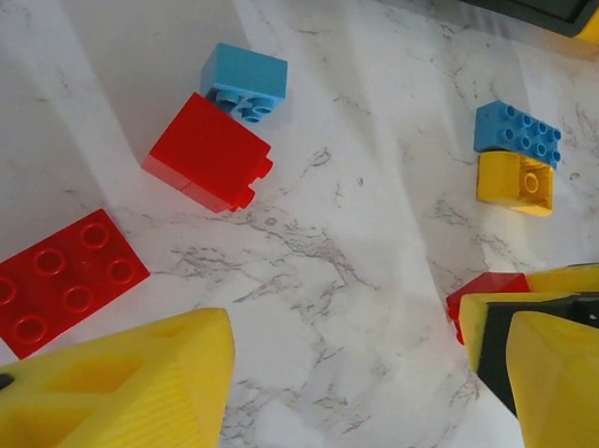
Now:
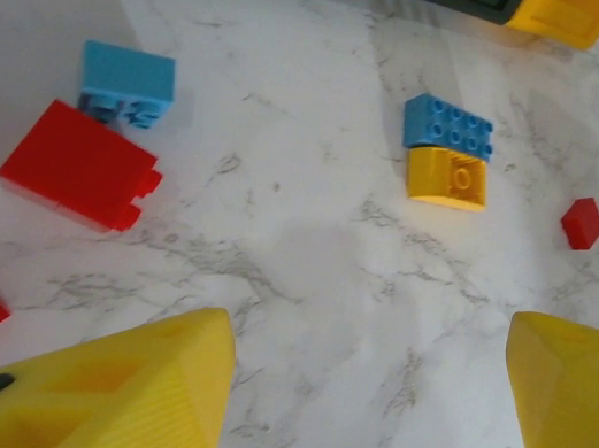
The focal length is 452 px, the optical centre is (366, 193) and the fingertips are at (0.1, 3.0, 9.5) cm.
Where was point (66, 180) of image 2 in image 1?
[200, 162]
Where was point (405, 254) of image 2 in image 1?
[473, 252]
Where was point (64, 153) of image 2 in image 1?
[200, 138]
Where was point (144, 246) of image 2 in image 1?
[248, 227]
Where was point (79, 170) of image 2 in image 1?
[210, 154]
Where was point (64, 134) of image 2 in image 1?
[200, 122]
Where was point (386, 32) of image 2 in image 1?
[461, 43]
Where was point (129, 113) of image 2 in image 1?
[243, 108]
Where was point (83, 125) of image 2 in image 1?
[215, 115]
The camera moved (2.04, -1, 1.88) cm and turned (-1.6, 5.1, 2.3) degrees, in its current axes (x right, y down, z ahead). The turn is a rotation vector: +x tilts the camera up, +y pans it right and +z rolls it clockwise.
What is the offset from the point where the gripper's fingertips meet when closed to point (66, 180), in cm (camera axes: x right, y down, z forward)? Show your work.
In image 1: (200, 162)
Lens distortion: small
With the camera's turn undone = (200, 162) rotated by (1.6, -5.1, -2.3) degrees = (151, 156)
Disparity in x = 151 - 66 = 85 px
Pixels from centre = 151 - 366 = -215 px
Depth = (focal length × move right - pixels from centre × move ahead) / disparity = (452 × 2.04 - (-215) × 1.88) / 85 = (922.08 - (-404.2)) / 85 = 1326.28 / 85 = 15.6 cm
Right of the camera ≈ -10.5 cm
Down from the camera ≈ -0.4 cm
Offset = (right, down, depth) - fingertips = (-10.5, -0.4, 15.6) - (0.1, 3.0, 9.5) = (-10.6, -3.4, 6.1) cm
Between the fingers? no
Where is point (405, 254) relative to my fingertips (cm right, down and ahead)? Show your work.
In image 1: (473, 252)
Lens distortion: small
With the camera's turn undone = (473, 252) rotated by (1.6, -5.1, -2.3) degrees = (433, 235)
Disparity in x = 433 - 405 = 28 px
Pixels from centre = 433 - 366 = 67 px
Depth = (focal length × move right - pixels from centre × move ahead) / disparity = (452 × 2.04 - 67 × 1.88) / 28 = (922.08 - 125.96) / 28 = 796.12 / 28 = 28.4 cm
Right of the camera = (x - centre x) × depth / focal length = (405 - 366) × 28.4 / 452 = 2.5 cm
Down from the camera = (y - centre y) × depth / focal length = (254 - 193) × 28.4 / 452 = 3.8 cm
Offset = (right, down, depth) - fingertips = (2.5, 3.8, 28.4) - (0.1, 3.0, 9.5) = (2.4, 0.8, 18.9) cm
Between the fingers? no
